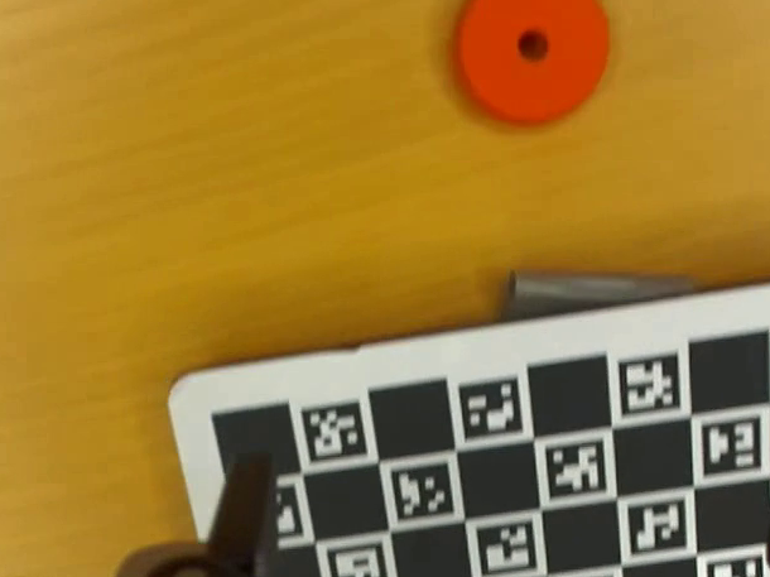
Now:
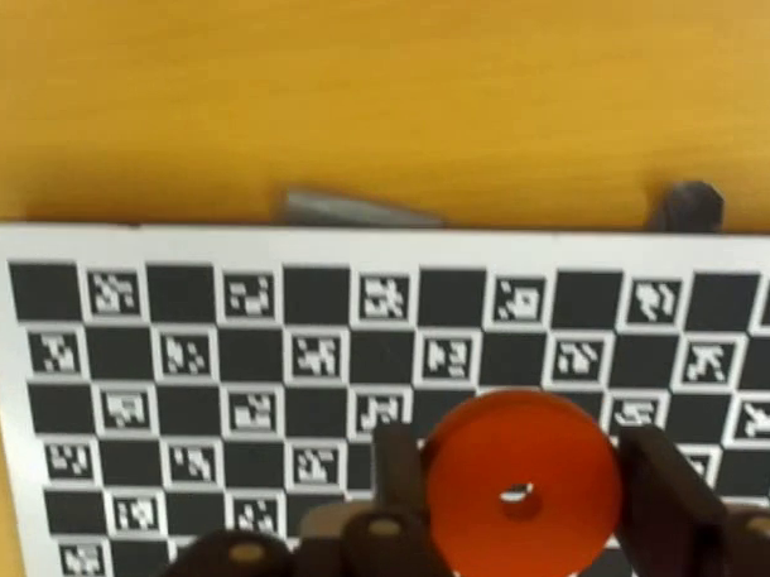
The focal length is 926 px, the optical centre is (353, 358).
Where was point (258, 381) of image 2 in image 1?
[510, 511]
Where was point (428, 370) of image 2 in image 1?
[710, 464]
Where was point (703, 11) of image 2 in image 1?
out of view
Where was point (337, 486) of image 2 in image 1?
out of view
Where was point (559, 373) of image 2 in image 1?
out of view
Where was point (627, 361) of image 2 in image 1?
out of view
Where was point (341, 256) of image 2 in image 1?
[595, 343]
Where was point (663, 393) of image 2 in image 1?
out of view
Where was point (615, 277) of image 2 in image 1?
out of view
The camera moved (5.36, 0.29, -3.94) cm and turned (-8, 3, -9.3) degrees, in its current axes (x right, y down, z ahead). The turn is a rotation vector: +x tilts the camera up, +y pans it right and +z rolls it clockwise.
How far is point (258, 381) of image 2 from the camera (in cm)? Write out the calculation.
Match in image 1: (510, 511)
Lens distortion: small
With the camera's turn undone = (510, 511) rotated by (8, -3, 9.3) degrees = (443, 399)
Disparity in x = 443 − 258 = 185 px
Pixels from centre = 443 − 353 = 90 px
Depth = (focal length × move right − pixels from centre × move ahead) / disparity = (926 × 5.36 − 90 × (-3.94)) / 185 = (4963.36 − (-354.6)) / 185 = 5317.96 / 185 = 28.7 cm
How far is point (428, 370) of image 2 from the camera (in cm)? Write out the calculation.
Match in image 1: (710, 464)
Lens distortion: small
With the camera's turn undone = (710, 464) rotated by (8, -3, 9.3) degrees = (641, 385)
Disparity in x = 641 − 428 = 213 px
Pixels from centre = 641 − 353 = 288 px
Depth = (focal length × move right − pixels from centre × move ahead) / disparity = (926 × 5.36 − 288 × (-3.94)) / 213 = (4963.36 − (-1134.72)) / 213 = 6098.08 / 213 = 28.6 cm
